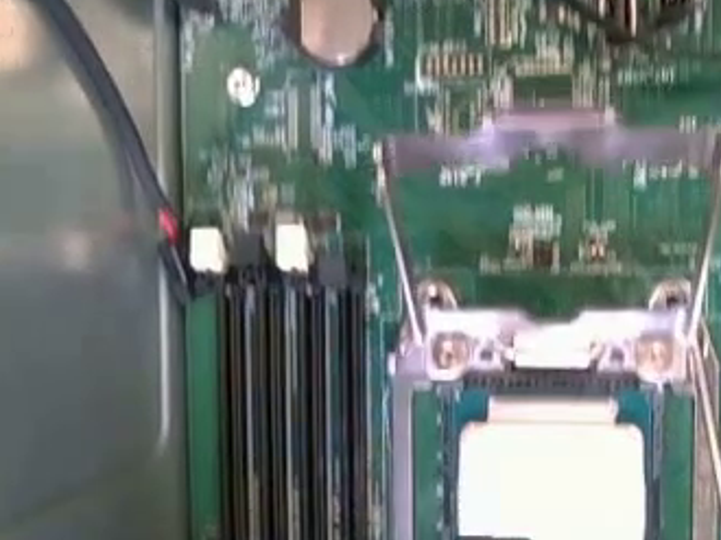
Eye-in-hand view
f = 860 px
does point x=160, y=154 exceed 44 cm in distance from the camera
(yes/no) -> No
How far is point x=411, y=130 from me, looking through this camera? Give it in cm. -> 21 cm or so.
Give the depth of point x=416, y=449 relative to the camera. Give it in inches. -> It's 8 in away.
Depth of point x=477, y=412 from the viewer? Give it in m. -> Roughly 0.20 m from the viewpoint.
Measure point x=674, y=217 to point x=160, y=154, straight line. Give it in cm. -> Straight line: 12 cm.
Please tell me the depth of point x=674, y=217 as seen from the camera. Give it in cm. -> Close to 19 cm.
